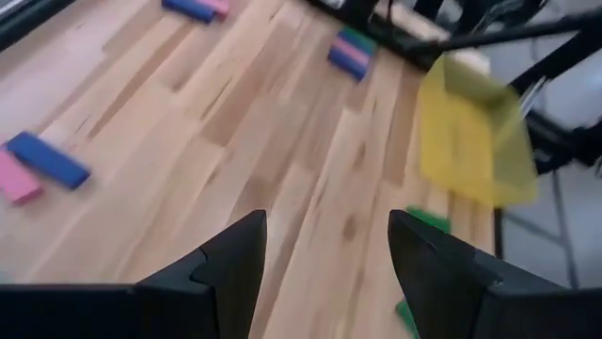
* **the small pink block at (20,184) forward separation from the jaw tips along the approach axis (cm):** 17
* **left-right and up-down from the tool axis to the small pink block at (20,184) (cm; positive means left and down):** (+28, +5)
